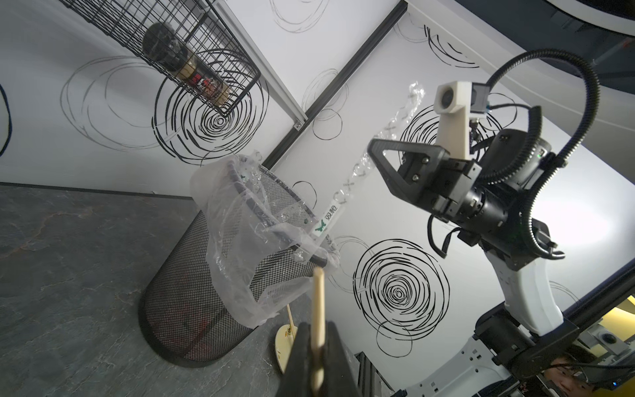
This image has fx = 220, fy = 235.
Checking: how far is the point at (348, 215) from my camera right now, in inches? 32.7 in
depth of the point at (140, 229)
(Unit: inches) 18.3 in
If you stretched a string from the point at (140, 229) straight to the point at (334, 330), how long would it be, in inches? 21.1 in
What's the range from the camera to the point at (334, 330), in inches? 3.3 in
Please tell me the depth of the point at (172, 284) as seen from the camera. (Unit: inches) 12.8 in
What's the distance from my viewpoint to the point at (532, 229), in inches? 11.2 in
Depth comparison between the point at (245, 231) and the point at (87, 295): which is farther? the point at (87, 295)
